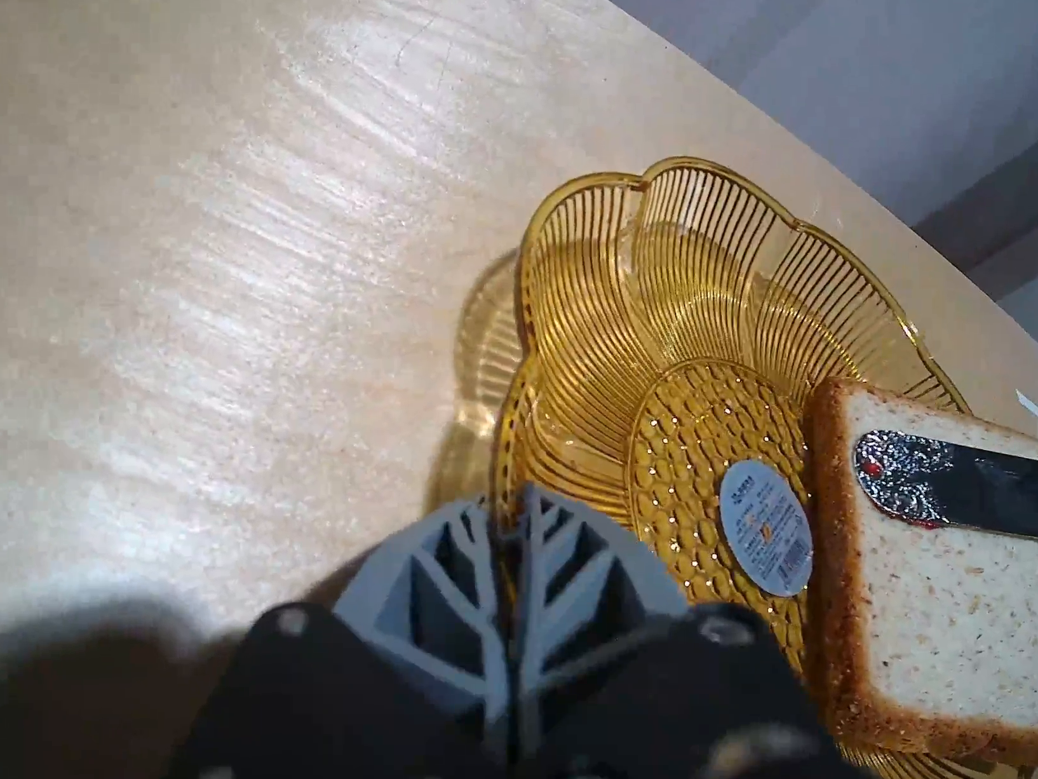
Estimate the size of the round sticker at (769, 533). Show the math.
Real span ≈ 3.8 cm
Edge pixels: (734, 463), (798, 592)
Apparent span = √((798 − 734)² + (592 − 463)²) = 144 px
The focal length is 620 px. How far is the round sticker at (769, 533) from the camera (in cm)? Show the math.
Distance from the camera = focal length × real span ÷ apparent span = 620 × 3.8 ÷ 144 = 16.4 cm
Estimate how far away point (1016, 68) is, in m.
1.489
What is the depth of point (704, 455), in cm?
16.6
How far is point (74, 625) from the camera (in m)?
0.086
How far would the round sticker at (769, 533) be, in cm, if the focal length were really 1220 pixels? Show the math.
Distance from the camera = focal length × real span ÷ apparent span = 1220 × 3.8 ÷ 144 = 32.2 cm
